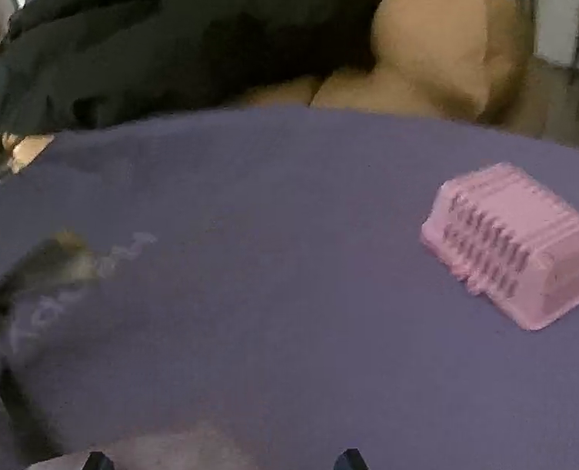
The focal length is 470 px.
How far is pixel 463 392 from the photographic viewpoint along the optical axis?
0.167m

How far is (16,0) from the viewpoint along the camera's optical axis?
1.438 metres

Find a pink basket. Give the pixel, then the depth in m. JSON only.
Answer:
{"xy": [515, 250], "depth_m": 0.188}

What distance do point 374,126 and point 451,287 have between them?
0.637 feet

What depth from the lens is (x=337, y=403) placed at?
0.171 meters

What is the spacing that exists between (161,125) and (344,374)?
1.136 ft

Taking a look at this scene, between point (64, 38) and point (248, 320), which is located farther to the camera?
point (64, 38)

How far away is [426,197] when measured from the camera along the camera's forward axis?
28.2 cm

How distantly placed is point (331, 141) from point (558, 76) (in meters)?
2.435

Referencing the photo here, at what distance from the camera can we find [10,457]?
0.163m

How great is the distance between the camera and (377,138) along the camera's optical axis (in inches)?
13.97

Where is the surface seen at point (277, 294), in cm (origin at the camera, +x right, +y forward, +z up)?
(-0.6, 22.8, -2.8)

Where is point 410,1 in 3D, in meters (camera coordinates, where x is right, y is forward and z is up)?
(0.147, 0.499, 0.279)

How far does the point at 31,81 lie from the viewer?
1.765 feet

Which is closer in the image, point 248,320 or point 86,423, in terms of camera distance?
point 86,423

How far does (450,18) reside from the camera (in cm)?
43.1

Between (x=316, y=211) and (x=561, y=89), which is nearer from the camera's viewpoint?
(x=316, y=211)

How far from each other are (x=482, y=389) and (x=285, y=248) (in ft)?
0.423
